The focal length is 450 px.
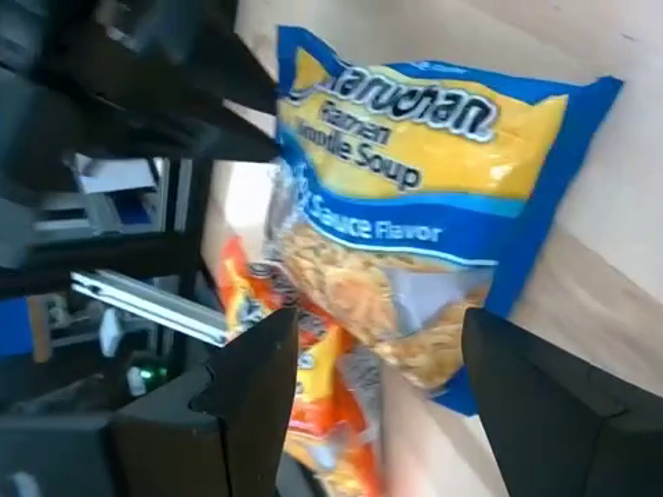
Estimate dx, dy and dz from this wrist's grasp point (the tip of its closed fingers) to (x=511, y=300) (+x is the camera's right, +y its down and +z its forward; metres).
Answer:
(0.047, -0.002, 0.036)

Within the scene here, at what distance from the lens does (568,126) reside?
0.12 metres

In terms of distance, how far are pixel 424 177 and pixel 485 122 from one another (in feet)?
0.08

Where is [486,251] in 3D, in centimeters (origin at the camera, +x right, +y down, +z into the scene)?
(4.8, 0.1, 13.6)

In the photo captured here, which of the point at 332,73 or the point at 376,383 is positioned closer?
the point at 332,73

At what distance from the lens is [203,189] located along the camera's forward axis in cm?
39.8

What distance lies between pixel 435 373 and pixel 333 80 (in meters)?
0.12

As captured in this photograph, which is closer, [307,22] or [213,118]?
[213,118]

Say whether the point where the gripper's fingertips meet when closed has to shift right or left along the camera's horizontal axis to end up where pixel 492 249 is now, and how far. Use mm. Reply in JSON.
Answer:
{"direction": "right", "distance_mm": 37}

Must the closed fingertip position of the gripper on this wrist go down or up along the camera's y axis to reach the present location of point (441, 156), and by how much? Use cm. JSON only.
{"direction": "up", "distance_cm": 4.8}

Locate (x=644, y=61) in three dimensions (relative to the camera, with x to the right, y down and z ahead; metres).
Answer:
(0.082, -0.049, 0.113)

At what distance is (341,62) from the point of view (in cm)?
17.3

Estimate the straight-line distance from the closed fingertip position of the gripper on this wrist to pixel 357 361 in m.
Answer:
0.11

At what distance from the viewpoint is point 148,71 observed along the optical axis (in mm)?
151

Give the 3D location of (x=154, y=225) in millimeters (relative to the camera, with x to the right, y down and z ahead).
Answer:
(-164, -21, 412)

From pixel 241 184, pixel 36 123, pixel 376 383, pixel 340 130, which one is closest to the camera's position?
pixel 36 123

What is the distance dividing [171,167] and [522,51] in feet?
1.15

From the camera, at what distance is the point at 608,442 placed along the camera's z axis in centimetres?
5.6

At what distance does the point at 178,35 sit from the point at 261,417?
0.576ft

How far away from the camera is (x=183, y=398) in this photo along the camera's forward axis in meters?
0.06

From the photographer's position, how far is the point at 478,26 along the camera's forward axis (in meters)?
0.15

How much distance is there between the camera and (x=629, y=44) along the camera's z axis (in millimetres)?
116

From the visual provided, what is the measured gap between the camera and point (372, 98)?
0.512ft

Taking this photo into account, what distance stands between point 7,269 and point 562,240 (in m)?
0.39

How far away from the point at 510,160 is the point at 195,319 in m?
0.31

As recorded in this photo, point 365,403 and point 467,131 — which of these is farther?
point 365,403

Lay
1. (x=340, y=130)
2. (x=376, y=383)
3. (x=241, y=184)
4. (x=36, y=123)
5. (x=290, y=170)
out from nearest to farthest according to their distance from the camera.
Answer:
(x=36, y=123)
(x=340, y=130)
(x=290, y=170)
(x=376, y=383)
(x=241, y=184)
